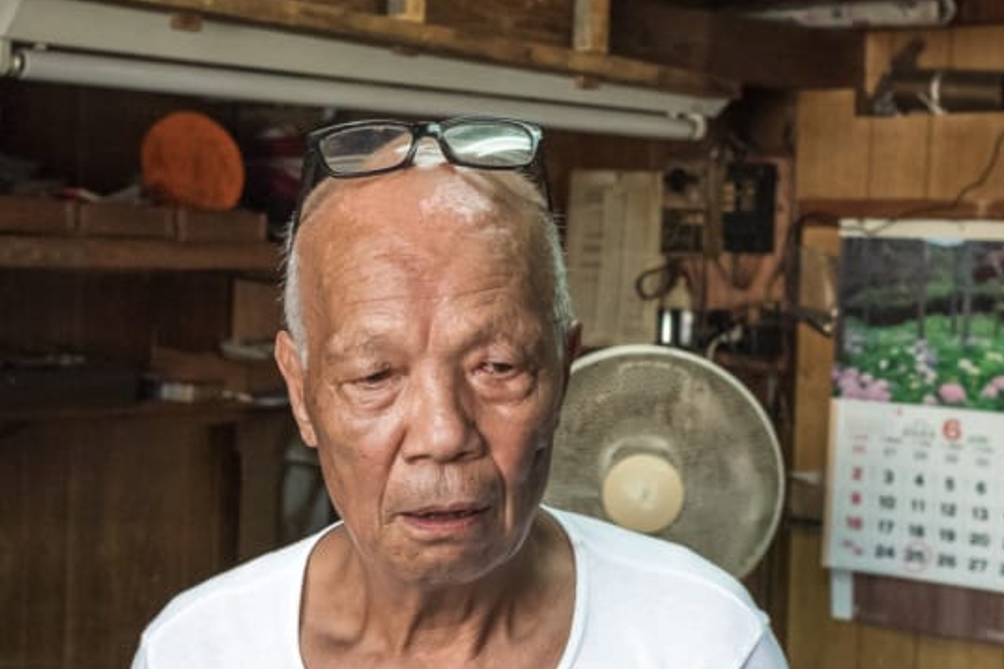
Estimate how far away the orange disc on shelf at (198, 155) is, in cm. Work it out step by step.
Endpoints: (138, 163), (245, 163)
True size ≈ 22.5 cm
Size in pixels = 245 - 138 = 107 px
Focal length ≈ 2180 px
Distance from the camera = focal length * true size / size in pixels = 2180 * 22.5 / 107 = 458.4 cm
